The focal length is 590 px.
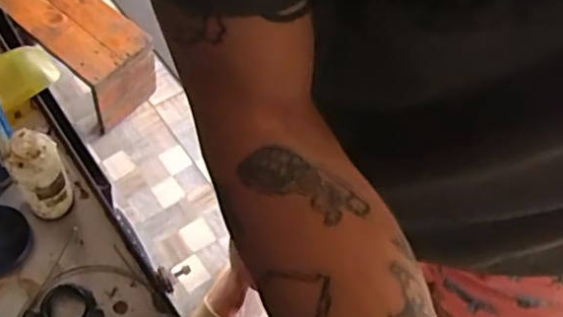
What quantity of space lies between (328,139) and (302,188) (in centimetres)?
4.9

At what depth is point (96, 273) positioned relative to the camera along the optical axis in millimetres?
478

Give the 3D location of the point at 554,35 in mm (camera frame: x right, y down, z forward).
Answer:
(116, -54, 285)

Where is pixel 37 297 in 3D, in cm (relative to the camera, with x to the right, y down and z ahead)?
(-19.7, 11.4, 45.3)

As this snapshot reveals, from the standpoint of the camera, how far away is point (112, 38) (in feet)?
4.510

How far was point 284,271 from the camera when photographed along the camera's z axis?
11.22 inches

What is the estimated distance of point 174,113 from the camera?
1.591m

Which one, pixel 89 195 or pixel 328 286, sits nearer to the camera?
pixel 328 286

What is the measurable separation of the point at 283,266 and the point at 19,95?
35.2 centimetres

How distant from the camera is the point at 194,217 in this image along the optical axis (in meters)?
1.468

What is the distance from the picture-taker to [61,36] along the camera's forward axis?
1.379 m

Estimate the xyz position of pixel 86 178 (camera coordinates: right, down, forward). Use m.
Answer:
(-0.176, 0.019, 0.512)

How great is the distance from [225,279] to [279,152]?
111.2cm

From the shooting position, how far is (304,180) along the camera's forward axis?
297 mm

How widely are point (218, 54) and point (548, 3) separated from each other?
5.51 inches

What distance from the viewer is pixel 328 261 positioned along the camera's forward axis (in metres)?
0.281

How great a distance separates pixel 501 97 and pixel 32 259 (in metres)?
0.367

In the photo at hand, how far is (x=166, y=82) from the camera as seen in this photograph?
162.1cm
